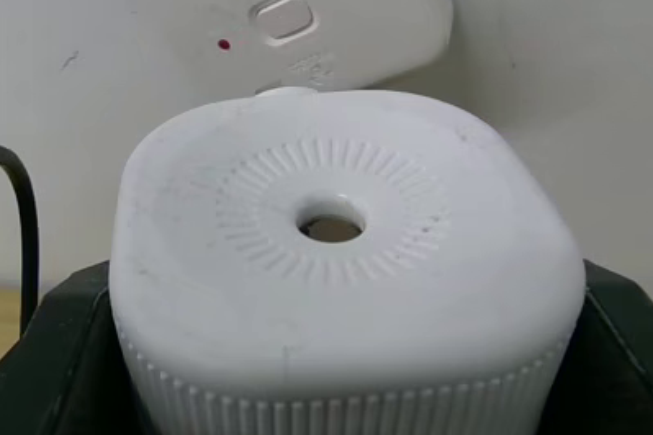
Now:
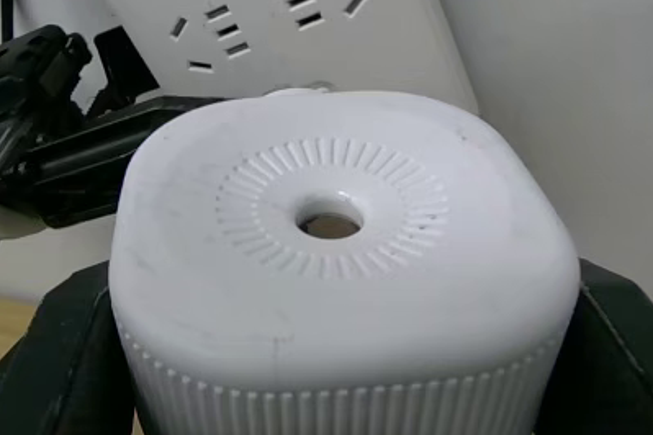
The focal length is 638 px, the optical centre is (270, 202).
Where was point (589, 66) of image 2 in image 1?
out of view
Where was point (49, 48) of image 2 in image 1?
moved
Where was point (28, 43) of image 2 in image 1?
moved
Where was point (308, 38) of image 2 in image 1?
out of view
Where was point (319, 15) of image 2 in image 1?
out of view
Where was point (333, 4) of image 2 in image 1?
out of view
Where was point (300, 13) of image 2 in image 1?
out of view
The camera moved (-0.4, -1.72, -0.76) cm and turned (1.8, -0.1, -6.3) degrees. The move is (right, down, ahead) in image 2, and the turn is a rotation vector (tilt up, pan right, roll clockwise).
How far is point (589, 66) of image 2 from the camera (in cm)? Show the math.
Same point in image 1: out of view, so can't triangulate
Depth ≈ 20.5 cm
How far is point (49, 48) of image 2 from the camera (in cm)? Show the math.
Same point in image 1: it moved, so can't triangulate
Depth ≈ 20.6 cm
